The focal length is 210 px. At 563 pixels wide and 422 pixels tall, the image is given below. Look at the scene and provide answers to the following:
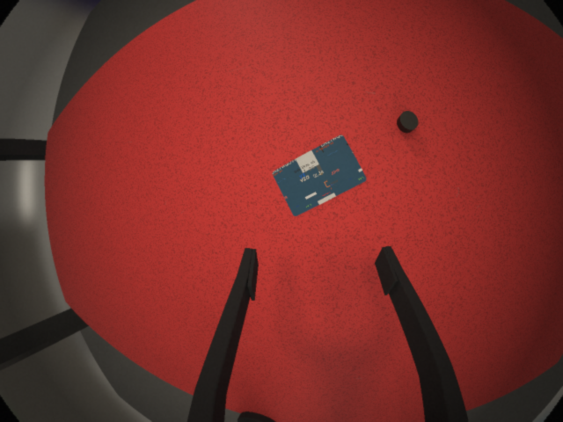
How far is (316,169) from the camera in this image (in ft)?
0.689

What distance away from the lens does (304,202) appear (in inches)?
8.54

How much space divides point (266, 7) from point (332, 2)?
0.094 meters

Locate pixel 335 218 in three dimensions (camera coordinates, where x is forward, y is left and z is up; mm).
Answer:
(211, -56, -8)

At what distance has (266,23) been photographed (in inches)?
8.00

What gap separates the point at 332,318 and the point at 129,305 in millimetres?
414

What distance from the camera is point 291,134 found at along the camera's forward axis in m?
0.214

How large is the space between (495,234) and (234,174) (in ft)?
1.088

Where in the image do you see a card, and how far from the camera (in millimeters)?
[318,175], 210 millimeters

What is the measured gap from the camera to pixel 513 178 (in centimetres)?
14.2

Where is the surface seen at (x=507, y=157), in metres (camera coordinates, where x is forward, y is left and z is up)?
(0.142, -0.277, 0.065)

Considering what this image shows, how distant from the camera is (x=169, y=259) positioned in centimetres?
28.0

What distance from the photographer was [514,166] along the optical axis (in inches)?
5.48

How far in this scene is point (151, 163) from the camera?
0.272m

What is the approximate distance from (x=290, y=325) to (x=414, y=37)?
40.0 cm

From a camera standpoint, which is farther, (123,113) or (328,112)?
(123,113)

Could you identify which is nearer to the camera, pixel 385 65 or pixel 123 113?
pixel 385 65

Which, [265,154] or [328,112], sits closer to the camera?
[328,112]

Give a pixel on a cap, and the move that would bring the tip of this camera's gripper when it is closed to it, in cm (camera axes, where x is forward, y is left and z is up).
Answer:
(407, 121), offset (3.2, -9.8, 11.9)
